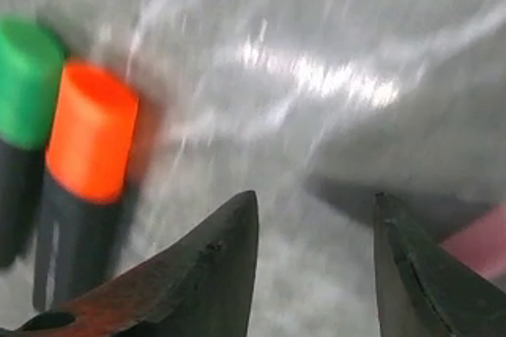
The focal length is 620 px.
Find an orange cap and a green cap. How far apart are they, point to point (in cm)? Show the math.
Orange cap: at (96, 104), depth ≈ 16.8 cm
Green cap: at (27, 52), depth ≈ 17.8 cm
Gap in the image plane ≈ 2.9 cm
Depth gap = 17.8 − 16.8 = 1.0 cm
Straight-line distance = √(gap in the image plane² + depth gap²) = √(2.9² + 1.0²) = 3.1 cm
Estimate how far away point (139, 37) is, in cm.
17.3
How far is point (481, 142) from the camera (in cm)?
13.3
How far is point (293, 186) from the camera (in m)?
0.163
